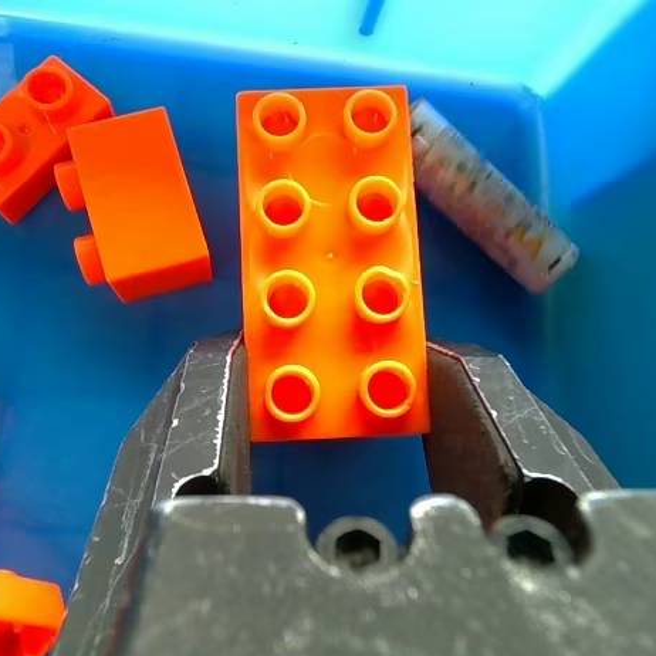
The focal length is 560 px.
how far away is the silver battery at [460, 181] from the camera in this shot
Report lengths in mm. Approximately 122 millimeters.
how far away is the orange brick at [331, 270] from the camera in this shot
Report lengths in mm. Approximately 93 millimeters.
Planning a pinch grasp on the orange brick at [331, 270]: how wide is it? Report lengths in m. Approximately 0.029 meters.
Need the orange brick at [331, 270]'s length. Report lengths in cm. Approximately 5.9 centimeters.
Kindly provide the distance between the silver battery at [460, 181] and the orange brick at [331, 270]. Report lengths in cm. Approximately 4.8 centimeters.
